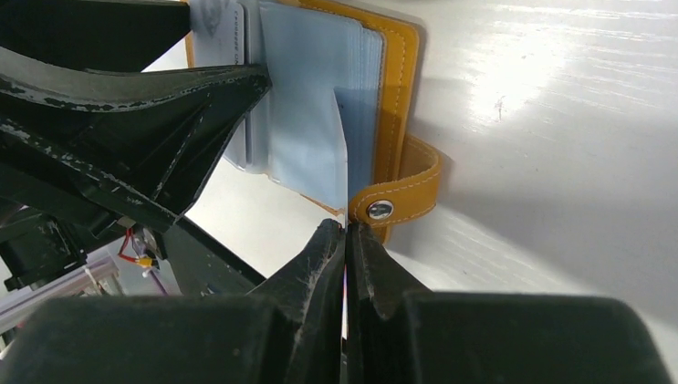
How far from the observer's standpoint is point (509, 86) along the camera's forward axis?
0.118 m

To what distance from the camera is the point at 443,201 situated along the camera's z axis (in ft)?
0.514

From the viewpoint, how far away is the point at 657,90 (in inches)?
3.68

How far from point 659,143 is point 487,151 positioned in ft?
0.157

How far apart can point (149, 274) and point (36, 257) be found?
0.549 ft

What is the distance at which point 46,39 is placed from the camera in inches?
6.58

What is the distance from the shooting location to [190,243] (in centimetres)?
41.6

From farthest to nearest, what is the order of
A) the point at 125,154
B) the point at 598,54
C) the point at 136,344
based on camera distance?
the point at 125,154 → the point at 598,54 → the point at 136,344

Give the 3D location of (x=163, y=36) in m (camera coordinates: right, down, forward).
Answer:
(-0.091, -0.081, 0.204)

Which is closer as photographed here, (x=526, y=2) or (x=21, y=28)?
(x=526, y=2)

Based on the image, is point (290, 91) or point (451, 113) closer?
point (451, 113)

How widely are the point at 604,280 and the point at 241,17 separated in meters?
0.175

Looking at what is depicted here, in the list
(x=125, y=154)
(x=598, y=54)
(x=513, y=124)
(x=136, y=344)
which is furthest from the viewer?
(x=125, y=154)

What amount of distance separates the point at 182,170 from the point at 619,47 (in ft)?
0.525

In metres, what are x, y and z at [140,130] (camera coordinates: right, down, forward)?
(-0.072, -0.022, 0.144)

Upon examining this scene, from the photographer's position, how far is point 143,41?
19.8 cm

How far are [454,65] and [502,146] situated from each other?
31 millimetres

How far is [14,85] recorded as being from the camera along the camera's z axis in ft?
0.321

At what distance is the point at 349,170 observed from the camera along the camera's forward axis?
0.563 feet

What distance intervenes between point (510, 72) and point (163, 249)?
1.552 feet

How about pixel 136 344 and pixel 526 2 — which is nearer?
pixel 136 344

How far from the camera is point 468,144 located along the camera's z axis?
0.137 metres

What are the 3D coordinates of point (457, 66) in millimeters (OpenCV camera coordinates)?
(39, -42, 127)
